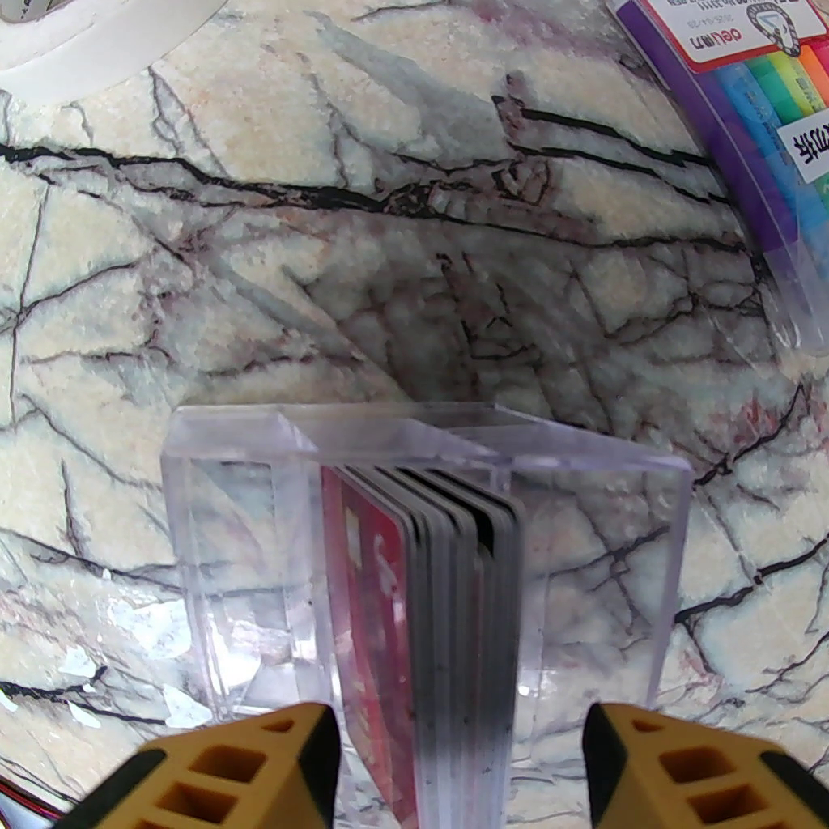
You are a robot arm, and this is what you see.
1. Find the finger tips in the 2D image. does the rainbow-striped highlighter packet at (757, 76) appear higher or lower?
higher
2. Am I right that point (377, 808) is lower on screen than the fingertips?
yes
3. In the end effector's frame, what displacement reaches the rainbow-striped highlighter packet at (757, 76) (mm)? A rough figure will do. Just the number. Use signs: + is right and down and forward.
[92, -125, 107]
